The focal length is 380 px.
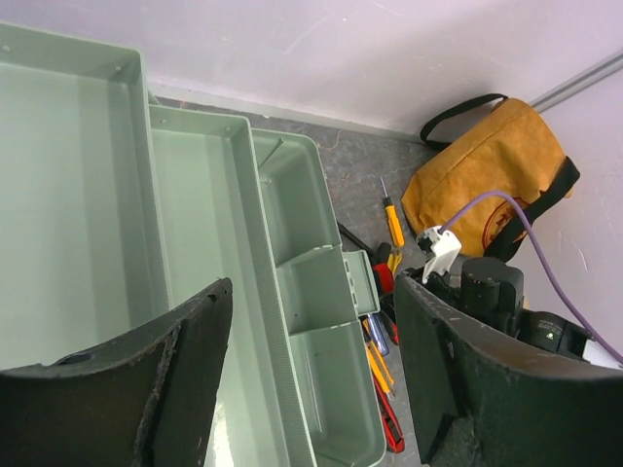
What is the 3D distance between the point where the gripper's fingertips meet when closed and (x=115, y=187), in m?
0.214

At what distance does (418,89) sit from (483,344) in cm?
74.5

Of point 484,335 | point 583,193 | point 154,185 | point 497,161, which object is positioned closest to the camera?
point 484,335

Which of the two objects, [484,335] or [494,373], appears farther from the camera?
[484,335]

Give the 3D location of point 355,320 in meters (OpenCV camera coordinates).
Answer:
(0.049, 0.110, 0.486)

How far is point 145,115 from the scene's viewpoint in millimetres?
279

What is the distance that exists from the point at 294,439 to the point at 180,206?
25.1cm

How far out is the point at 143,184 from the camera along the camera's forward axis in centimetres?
28.1

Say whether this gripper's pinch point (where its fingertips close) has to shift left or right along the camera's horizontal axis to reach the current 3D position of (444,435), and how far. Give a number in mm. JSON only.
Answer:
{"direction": "right", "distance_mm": 32}

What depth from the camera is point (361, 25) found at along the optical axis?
1.818 ft

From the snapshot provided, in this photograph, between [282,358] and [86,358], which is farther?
[282,358]

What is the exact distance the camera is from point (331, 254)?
515 millimetres

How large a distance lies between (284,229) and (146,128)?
0.332 metres

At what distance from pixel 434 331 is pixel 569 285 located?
926 millimetres

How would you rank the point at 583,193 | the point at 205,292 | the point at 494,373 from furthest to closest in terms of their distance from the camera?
the point at 583,193, the point at 205,292, the point at 494,373

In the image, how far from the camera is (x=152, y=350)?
79mm

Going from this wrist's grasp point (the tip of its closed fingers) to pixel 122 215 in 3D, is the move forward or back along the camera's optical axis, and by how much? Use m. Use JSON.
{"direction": "forward", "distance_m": 0.136}

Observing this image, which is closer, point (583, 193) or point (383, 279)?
point (383, 279)

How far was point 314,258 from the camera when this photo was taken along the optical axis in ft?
1.771

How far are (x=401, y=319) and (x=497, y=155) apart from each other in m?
0.650

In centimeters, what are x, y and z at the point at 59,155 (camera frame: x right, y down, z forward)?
(-18.7, -5.8, 27.4)

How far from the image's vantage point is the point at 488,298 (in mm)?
464

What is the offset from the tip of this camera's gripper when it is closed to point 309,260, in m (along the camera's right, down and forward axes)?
(-0.010, 0.017, 0.400)

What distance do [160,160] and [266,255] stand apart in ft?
0.477

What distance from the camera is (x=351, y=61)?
0.624 metres

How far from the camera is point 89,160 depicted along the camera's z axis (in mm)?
284

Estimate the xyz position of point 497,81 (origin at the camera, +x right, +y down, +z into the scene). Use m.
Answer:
(0.369, -0.313, 0.772)
